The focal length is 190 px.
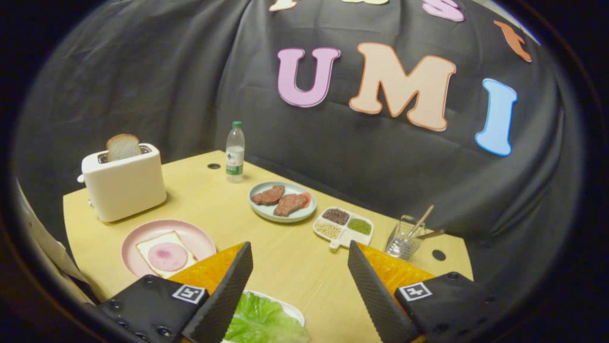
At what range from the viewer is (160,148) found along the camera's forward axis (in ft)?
2.442

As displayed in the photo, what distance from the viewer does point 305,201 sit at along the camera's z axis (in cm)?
59.5

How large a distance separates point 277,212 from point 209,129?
2.356 ft

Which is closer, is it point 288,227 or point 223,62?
point 288,227

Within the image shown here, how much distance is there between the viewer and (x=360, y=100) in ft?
2.000

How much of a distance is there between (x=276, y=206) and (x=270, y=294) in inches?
12.54

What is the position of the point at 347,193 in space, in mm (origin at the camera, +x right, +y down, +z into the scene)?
(169, 98, 747)

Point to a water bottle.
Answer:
(234, 153)

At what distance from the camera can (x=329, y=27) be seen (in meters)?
0.564

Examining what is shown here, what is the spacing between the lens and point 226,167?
0.636 m

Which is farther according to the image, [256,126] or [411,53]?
[256,126]

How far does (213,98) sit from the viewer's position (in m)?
0.880

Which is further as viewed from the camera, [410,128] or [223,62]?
[223,62]

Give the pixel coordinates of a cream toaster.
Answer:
(123,184)

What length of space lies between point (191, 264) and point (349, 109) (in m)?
0.687

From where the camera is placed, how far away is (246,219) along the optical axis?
1.633 feet

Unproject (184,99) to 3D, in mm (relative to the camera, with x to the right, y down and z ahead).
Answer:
(-589, -404, 759)

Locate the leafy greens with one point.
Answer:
(264, 323)

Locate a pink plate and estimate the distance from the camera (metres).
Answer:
(197, 235), 0.360 metres

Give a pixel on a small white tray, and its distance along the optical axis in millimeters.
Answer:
(295,312), 246 millimeters

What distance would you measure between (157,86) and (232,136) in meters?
0.528

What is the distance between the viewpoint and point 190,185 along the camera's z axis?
584 millimetres
